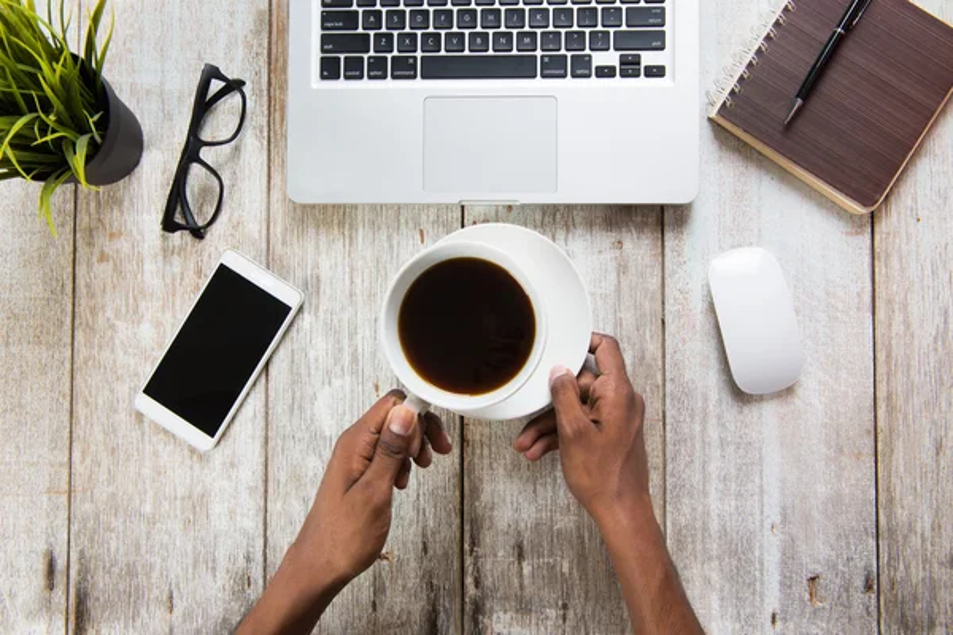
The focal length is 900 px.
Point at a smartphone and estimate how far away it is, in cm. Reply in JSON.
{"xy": [218, 351], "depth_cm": 74.1}
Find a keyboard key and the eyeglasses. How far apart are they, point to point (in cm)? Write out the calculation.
Keyboard key: at (478, 67), depth ≈ 70.2 cm
Eyeglasses: at (196, 161), depth ≈ 74.0 cm
Gap across the image ≈ 24.2 cm
Depth gap = 74.0 - 70.2 = 3.8 cm
Distance = √(gap across the image² + depth gap²) = √(24.2² + 3.8²) = 24.5 cm
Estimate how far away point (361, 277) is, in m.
0.747
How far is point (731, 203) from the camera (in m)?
0.744
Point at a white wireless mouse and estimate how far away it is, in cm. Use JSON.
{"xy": [756, 321], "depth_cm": 70.5}
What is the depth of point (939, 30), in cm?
71.9
